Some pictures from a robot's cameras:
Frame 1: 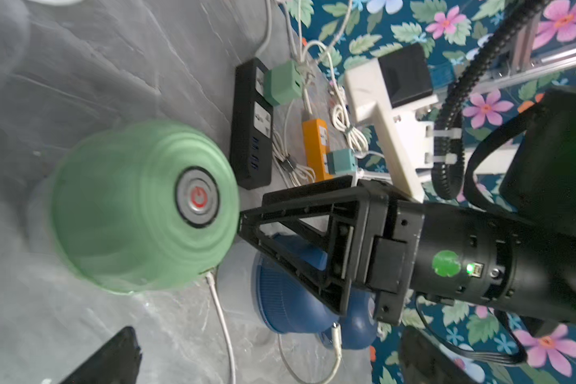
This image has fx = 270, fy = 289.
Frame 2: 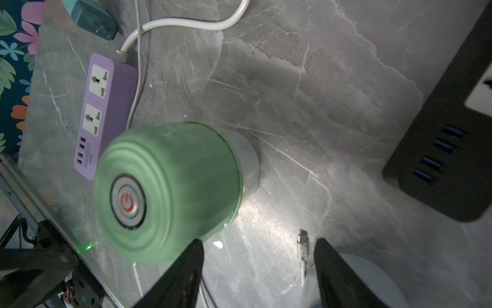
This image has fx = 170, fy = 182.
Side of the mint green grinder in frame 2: left.
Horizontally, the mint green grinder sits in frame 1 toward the left.
